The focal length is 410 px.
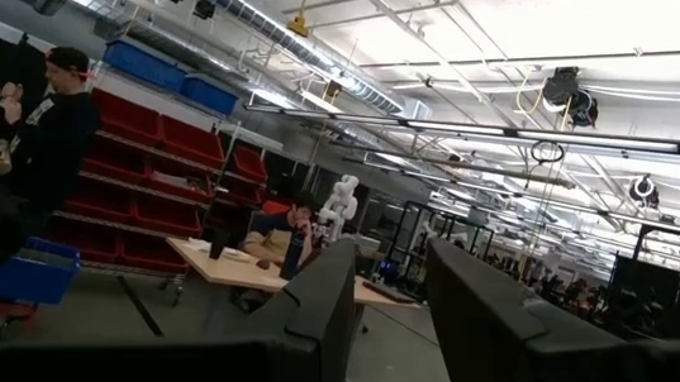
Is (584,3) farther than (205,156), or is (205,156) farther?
(205,156)

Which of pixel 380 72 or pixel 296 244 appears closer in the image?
pixel 296 244

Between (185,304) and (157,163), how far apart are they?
120.5 centimetres

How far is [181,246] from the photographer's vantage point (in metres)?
2.510

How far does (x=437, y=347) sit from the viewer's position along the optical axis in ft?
15.282

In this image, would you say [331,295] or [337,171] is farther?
[337,171]

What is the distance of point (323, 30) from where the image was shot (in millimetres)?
4306

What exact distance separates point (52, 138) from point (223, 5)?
2202 millimetres

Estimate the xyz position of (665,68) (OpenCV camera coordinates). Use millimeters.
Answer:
(2495, -938, 3052)

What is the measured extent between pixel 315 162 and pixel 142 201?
8.705ft

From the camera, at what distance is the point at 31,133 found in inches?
83.80

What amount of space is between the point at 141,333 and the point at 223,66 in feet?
10.420

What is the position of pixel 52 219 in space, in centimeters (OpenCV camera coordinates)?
(-205.6, 20.2, 294.9)

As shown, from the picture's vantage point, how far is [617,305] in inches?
132.82

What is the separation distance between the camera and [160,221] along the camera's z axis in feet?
11.056

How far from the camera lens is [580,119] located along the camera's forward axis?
3.786 meters

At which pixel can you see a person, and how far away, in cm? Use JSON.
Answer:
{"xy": [42, 130], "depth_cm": 213.2}

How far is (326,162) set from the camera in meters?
5.689
